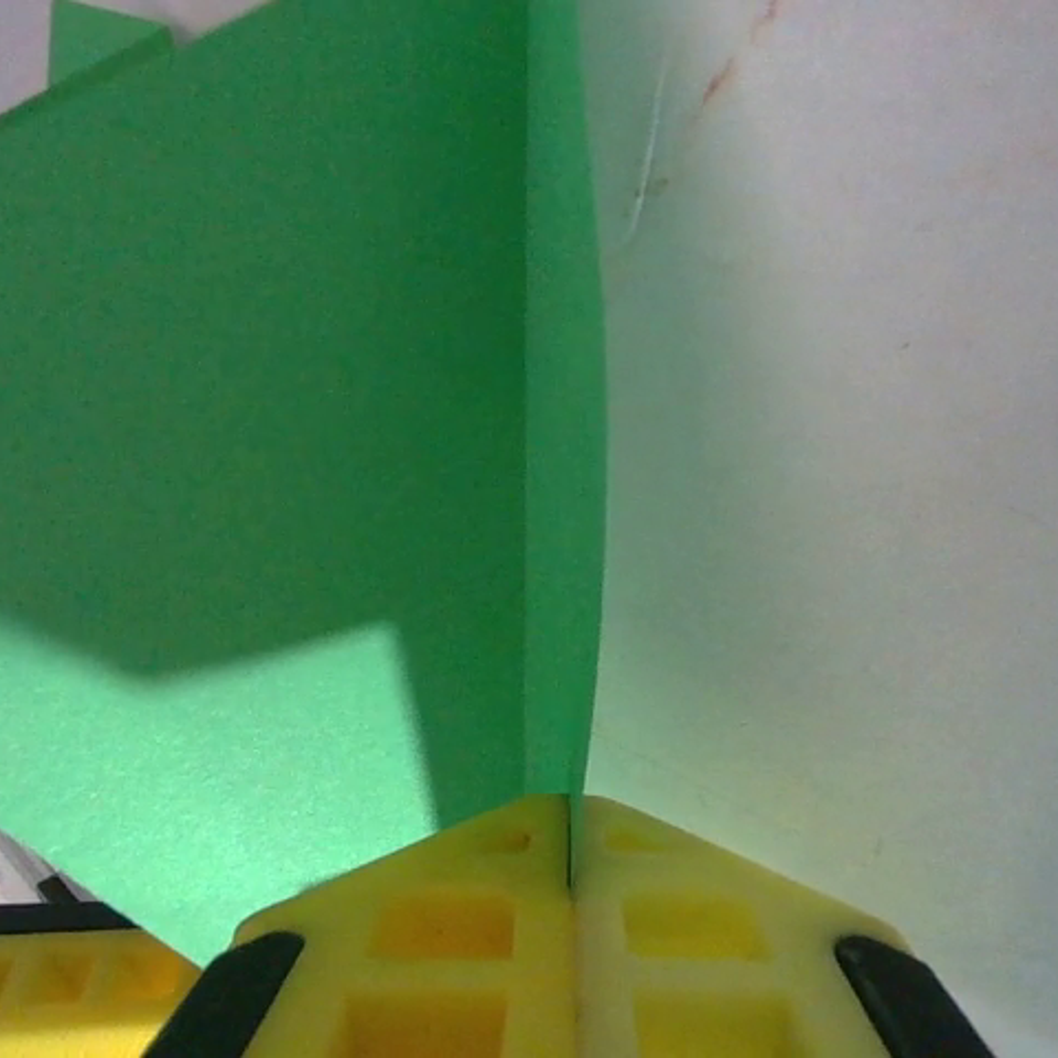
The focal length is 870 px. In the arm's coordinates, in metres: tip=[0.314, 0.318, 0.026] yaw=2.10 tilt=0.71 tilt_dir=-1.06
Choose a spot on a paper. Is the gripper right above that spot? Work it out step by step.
Paper: pixel (188, 397)
Where the gripper would land: (642, 775)
Gap right in the image ≈ -0.048 m
Gap up in the image ≈ 0.042 m
Image right, in the arm's axes = (cos(yaw), sin(yaw)) = (cos(2.10), sin(2.10)) = (-0.505, 0.863)
Image up, in the arm's axes = (-sin(yaw), cos(yaw)) = (-0.863, -0.505)
Move = gap right * image right + gap up * image up = -0.048 * (-0.505, 0.863) + 0.042 * (-0.863, -0.505) = (-0.012, -0.063) m
Target = tip + move = (0.314, 0.318) + (-0.012, -0.063) = (0.302, 0.255) m
Distance to move = sqrt((-0.012)^2 + (-0.063)^2) = 0.064 m
Lined up (within 0.02 m)? 0.064 >= 0.02, so no
